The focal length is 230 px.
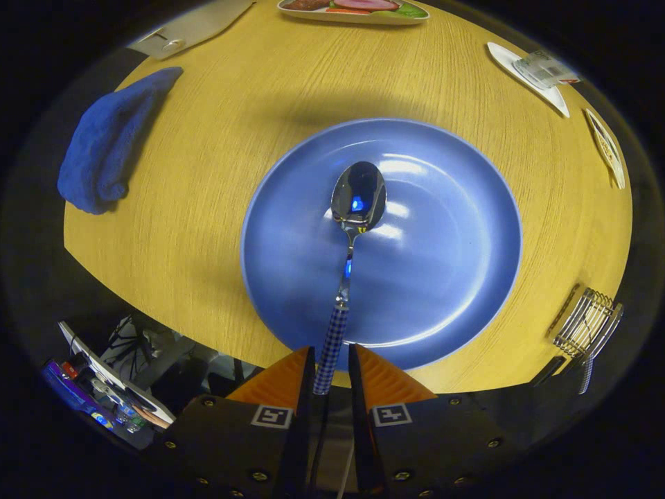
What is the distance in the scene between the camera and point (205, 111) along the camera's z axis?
0.149 m

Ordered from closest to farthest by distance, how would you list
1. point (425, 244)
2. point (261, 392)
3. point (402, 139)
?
point (261, 392)
point (402, 139)
point (425, 244)

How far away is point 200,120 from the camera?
0.151 metres

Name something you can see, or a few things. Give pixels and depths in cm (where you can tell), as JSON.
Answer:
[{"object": "round wooden table", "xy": [198, 228], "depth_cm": 17.3}, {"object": "round blue plate", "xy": [440, 292], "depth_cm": 16.7}, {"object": "checked handle", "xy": [585, 375]}, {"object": "blue cloth", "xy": [104, 148]}, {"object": "wire cutlery holder", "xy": [587, 322]}, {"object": "steel spoon", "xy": [359, 198], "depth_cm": 13.8}]

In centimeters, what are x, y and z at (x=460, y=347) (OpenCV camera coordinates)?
(10.4, 9.0, 14.6)

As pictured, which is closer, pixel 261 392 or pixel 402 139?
pixel 261 392

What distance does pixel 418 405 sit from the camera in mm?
63

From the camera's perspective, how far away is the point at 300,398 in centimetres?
7.8

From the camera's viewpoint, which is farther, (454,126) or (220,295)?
(220,295)

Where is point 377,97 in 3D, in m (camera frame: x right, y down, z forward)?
(0.036, -0.143, 0.143)

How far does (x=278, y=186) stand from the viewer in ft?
0.464

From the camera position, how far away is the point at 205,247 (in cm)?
17.6

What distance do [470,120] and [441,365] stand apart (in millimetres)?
277

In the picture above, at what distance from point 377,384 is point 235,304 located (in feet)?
0.474

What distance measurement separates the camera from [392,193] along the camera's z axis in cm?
15.5

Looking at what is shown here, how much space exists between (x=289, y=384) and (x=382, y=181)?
0.144 m

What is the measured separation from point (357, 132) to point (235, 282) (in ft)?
0.535

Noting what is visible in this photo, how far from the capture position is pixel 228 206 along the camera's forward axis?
168 mm
